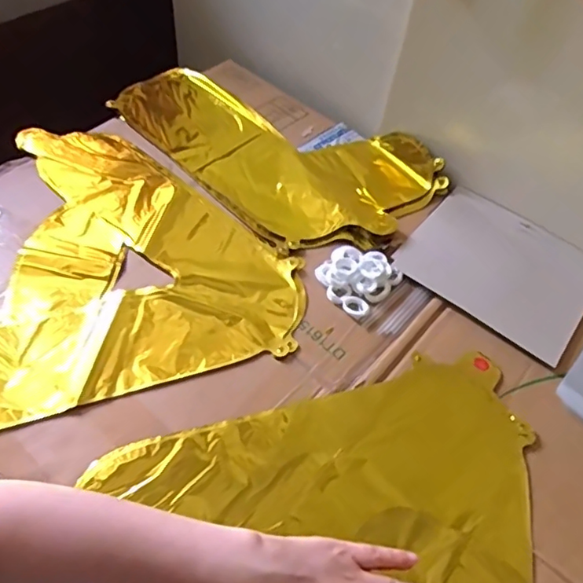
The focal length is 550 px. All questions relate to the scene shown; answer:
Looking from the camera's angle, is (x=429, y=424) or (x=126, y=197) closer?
(x=429, y=424)

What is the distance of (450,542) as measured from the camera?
1.473 ft

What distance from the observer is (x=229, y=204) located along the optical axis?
656 mm

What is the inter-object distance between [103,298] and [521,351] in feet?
1.41

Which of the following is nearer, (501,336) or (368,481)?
(368,481)

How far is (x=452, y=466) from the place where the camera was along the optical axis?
482 millimetres

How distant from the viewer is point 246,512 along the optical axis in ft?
1.49

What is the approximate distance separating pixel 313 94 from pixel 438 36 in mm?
800

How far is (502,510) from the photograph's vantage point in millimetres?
465

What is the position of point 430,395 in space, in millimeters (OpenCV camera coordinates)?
(131, 98, 522)

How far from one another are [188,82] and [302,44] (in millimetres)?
590

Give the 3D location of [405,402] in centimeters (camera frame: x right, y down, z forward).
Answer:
(10.6, 10.3, 51.6)

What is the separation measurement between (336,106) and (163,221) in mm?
922

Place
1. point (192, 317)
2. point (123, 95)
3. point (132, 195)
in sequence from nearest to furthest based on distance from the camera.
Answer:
point (192, 317), point (132, 195), point (123, 95)

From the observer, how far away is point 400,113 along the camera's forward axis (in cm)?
71.5

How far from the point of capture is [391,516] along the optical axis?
0.46m

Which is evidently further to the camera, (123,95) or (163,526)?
(123,95)

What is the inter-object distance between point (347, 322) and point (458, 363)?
116mm

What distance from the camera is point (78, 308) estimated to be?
551 mm

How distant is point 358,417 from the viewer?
50.3 cm

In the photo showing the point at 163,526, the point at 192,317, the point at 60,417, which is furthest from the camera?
the point at 192,317

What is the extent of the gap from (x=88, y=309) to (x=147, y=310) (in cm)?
5.7

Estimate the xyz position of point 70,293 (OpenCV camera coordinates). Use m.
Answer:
(-0.223, 0.002, 0.558)
